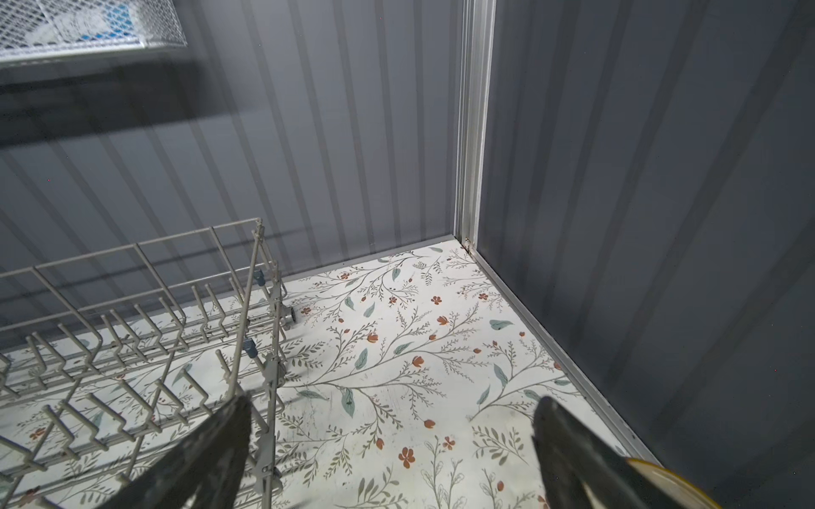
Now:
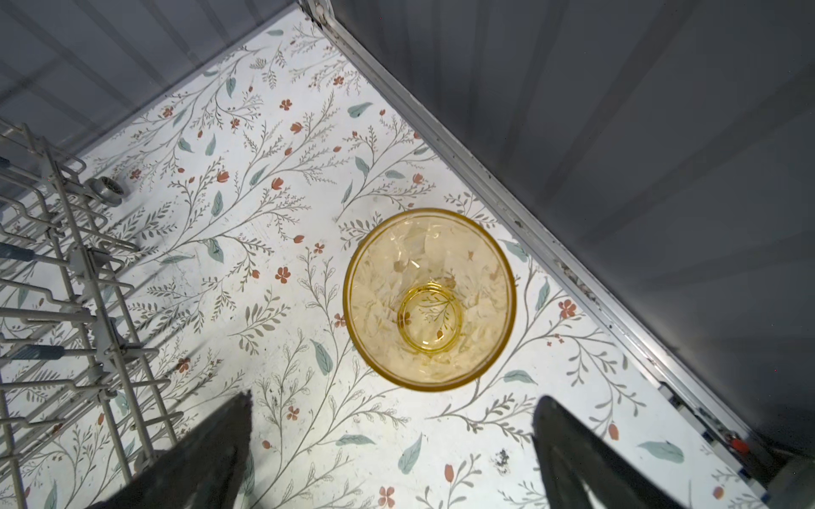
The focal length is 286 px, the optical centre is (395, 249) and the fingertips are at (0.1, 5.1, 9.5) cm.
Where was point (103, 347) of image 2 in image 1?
[263, 463]
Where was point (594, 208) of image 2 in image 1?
out of view
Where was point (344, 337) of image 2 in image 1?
out of view
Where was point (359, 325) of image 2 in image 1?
out of view
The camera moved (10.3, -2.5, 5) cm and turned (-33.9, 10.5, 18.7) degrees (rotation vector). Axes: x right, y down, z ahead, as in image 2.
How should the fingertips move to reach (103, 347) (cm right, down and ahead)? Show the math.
Same point in image 1: (263, 463)
Lens distortion: small
With the camera's turn undone = (263, 463) rotated by (33.9, -10.5, -18.7) degrees = (275, 304)
Shift in x = 275 - 103 = 172 px
Pixels from centre = 275 - 395 = -120 px
Depth = (focal length * move right - pixels from centre * move ahead) / shift = (286 * 10.3 - (-120) * 5) / 172 = (2945.8 - (-600)) / 172 = 3545.8 / 172 = 20.6 cm
Right of the camera: about -21.1 cm
Down from the camera: about 6.6 cm
From the fingertips = (right, down, depth) - fingertips = (-21.1, 6.6, 20.6) - (0.1, 5.1, 9.5) = (-21.2, 1.5, 11.1) cm
Would closing now pinch that exact spot? no
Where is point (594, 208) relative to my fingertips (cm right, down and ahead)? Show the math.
Same point in image 1: out of view, so can't triangulate
Depth: about 24.1 cm
Right of the camera: about 16.9 cm
Down from the camera: about -3.2 cm
From the fingertips = (right, down, depth) - fingertips = (16.9, -3.2, 24.1) - (0.1, 5.1, 9.5) = (16.8, -8.3, 14.6) cm
Would closing now pinch that exact spot? no
